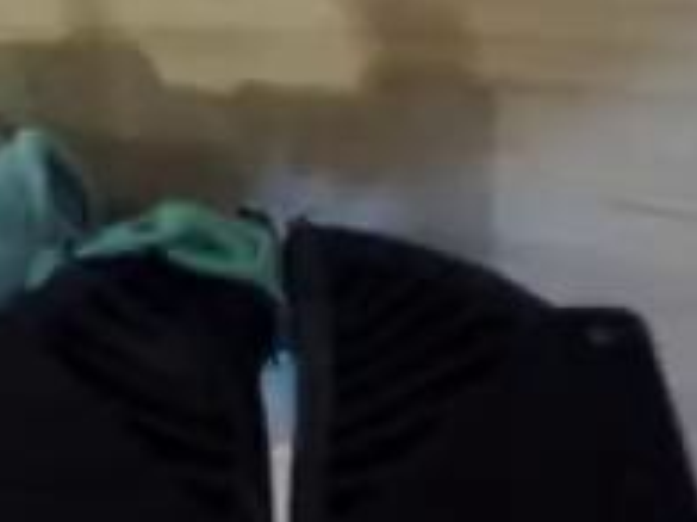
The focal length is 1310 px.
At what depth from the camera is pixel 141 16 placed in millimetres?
205

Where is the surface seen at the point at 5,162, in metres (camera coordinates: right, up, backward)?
(-0.054, 0.015, -0.202)

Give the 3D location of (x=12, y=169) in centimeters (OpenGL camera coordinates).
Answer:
(-5.3, 1.4, -20.1)

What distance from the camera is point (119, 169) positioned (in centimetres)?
21.7

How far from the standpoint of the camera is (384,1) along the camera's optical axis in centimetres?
19.8

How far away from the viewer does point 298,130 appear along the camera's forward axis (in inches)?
8.23

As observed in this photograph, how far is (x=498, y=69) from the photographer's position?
20.0 centimetres

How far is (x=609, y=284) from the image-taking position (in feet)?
0.699

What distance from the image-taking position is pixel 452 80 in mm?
202

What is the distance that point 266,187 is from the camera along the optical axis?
0.703 feet

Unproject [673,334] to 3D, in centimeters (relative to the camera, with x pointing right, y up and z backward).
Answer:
(5.2, -1.1, -21.5)

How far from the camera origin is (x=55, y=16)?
207mm
